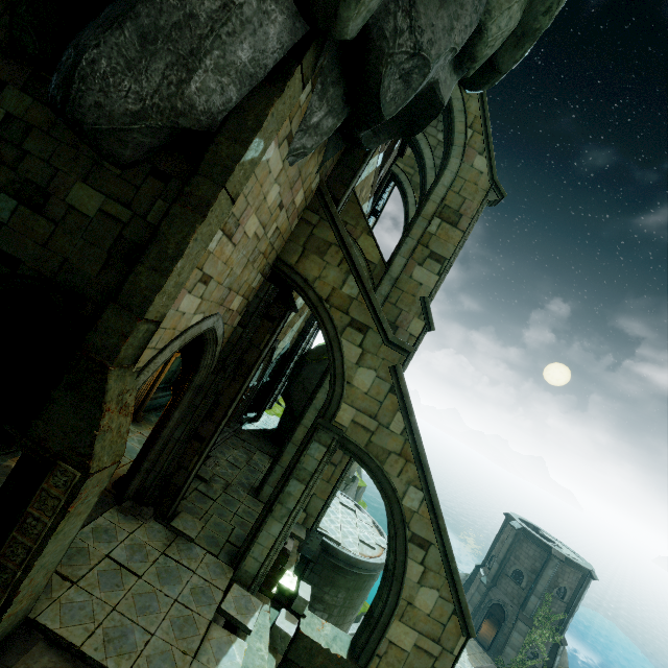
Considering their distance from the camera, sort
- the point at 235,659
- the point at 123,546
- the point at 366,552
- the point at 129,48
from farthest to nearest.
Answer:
1. the point at 366,552
2. the point at 123,546
3. the point at 235,659
4. the point at 129,48

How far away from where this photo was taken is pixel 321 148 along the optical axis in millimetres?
8180

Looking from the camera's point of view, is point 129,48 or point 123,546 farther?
point 123,546

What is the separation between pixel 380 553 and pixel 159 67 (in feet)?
56.7

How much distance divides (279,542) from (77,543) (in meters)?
4.50

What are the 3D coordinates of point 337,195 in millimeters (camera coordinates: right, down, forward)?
(106, -4031, 9734)

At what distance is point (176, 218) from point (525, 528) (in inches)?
1384

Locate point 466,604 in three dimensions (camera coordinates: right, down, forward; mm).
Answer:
(3410, 6994, 8625)

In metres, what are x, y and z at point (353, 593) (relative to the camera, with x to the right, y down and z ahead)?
(0.78, 10.45, 13.46)

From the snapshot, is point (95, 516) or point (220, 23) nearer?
point (220, 23)

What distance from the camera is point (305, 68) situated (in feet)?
18.6

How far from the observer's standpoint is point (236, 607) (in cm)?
786

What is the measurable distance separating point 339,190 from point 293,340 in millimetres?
12842

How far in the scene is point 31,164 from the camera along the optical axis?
5.47 meters

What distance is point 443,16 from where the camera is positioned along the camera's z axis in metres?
6.31

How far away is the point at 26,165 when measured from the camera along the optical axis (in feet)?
18.0

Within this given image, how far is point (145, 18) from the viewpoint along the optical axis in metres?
4.52

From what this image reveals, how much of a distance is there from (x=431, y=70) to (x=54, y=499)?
9934 mm

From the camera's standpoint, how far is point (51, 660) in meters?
5.25

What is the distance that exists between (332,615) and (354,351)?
11.4m

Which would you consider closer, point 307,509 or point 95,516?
point 95,516

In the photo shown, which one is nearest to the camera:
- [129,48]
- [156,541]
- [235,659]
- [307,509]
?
[129,48]

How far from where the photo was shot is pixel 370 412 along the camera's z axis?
908cm
